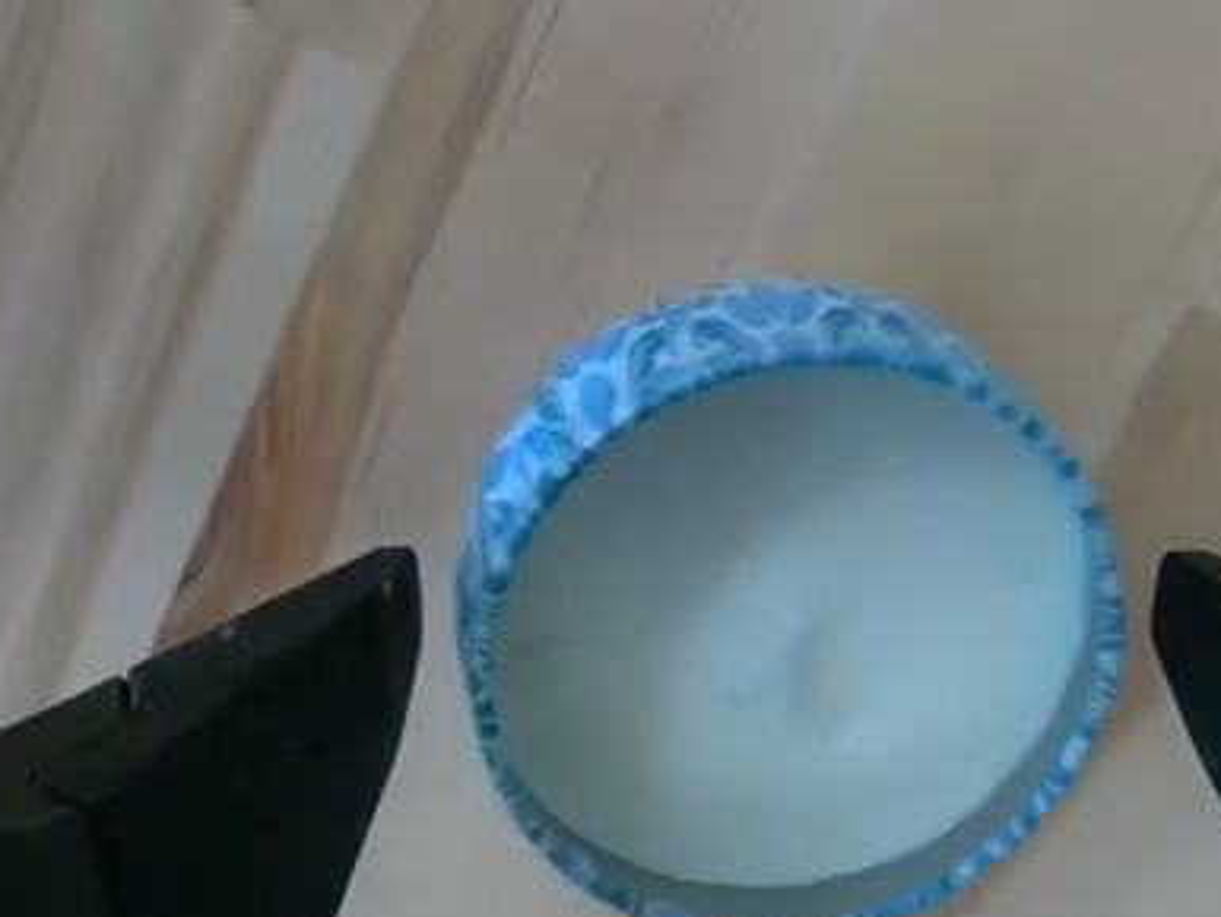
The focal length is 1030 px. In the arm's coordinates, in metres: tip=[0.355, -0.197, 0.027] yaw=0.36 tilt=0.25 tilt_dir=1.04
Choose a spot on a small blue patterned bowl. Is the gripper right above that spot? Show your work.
Small blue patterned bowl: at (788, 626)
Where the gripper would land: (787, 607)
Offset right in the picture ≈ -0.001 m
Offset up in the picture ≈ -0.001 m
Picture right, in the arm's axes = (cos(yaw), sin(yaw)) = (cos(0.36), sin(0.36)) = (0.936, 0.352)
Picture up, in the arm's axes = (-sin(yaw), cos(yaw)) = (-0.352, 0.936)
Move = offset right * picture right + offset up * picture up = -0.001 * (0.936, 0.352) + (-0.001) * (-0.352, 0.936) = (-0.001, -0.001) m
New position = tip + move = (0.355, -0.197) + (-0.001, -0.001) = (0.354, -0.198) m
Length of the move = sqrt((-0.001)^2 + (-0.001)^2) = 0.001 m
Lined up (within 0.02 m)? 0.001 < 0.02, so yes
